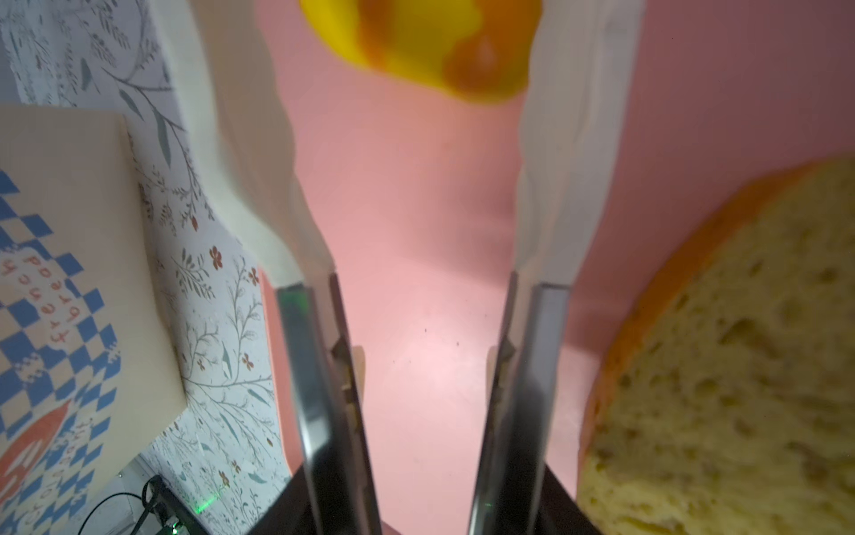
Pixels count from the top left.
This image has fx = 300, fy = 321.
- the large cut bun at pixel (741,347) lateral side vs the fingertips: right
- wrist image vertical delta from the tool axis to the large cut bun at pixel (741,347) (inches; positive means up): +1.6
